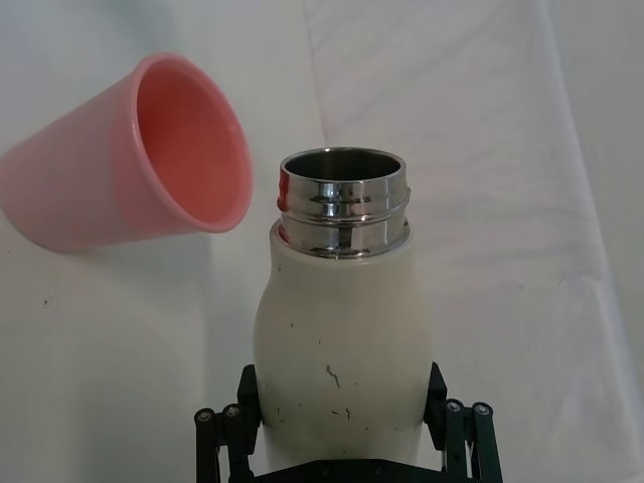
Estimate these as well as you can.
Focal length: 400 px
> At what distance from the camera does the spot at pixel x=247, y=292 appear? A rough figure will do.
12 inches.
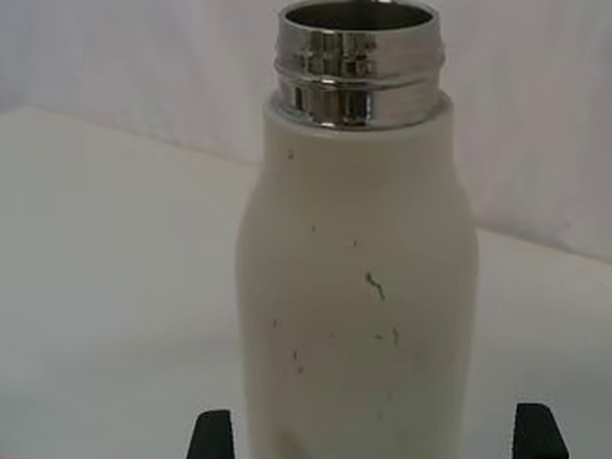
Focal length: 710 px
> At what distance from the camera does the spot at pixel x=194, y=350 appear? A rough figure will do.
16 inches.
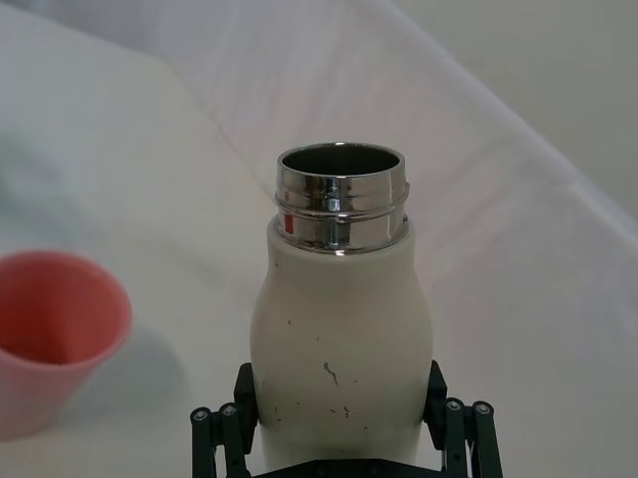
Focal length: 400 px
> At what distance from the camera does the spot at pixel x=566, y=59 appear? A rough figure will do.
18 inches.
